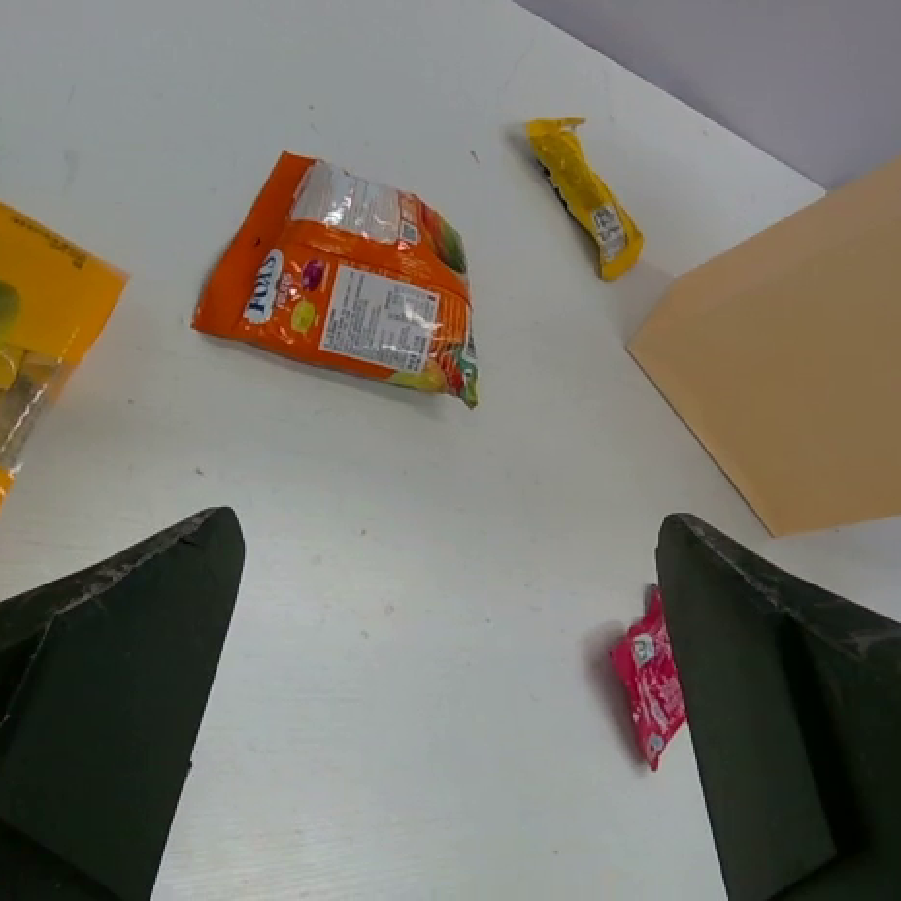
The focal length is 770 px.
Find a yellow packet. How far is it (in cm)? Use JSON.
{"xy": [589, 200], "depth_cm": 57.4}
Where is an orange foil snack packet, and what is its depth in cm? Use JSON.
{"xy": [338, 274], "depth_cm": 42.0}
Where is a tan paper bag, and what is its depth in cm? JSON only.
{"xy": [890, 356], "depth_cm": 46.7}
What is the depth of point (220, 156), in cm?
43.7
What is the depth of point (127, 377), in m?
0.377
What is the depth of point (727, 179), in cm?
73.8
